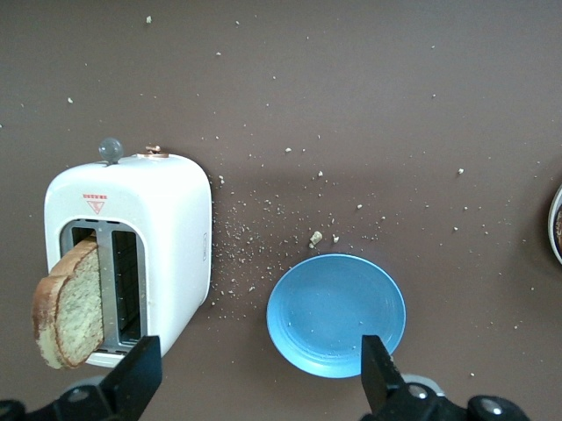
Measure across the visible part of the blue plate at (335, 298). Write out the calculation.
Actual size ≈ 19.6 cm
Edge pixels: (279, 350), (390, 278)
Apparent size = √((390 - 279)² + (350 - 278)²) = 132 px
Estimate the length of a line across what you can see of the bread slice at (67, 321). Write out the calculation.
Actual size ≈ 10.0 cm
Edge pixels: (63, 256), (70, 366)
Apparent size = √((70 - 63)² + (366 - 256)²) = 110 px
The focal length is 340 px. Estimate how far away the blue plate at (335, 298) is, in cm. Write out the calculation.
Distance = focal length × actual size / apparent size = 340 × 19.6 / 132 = 50.5 cm
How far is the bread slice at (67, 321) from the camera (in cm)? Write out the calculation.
Distance = focal length × actual size / apparent size = 340 × 10.0 / 110 = 30.9 cm
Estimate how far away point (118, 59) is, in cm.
44.6
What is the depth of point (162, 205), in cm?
33.2
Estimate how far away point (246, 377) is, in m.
0.55
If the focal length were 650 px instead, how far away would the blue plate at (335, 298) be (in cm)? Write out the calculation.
Distance = focal length × actual size / apparent size = 650 × 19.6 / 132 = 96.5 cm
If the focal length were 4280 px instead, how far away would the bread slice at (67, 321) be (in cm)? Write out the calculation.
Distance = focal length × actual size / apparent size = 4280 × 10.0 / 110 = 389.1 cm
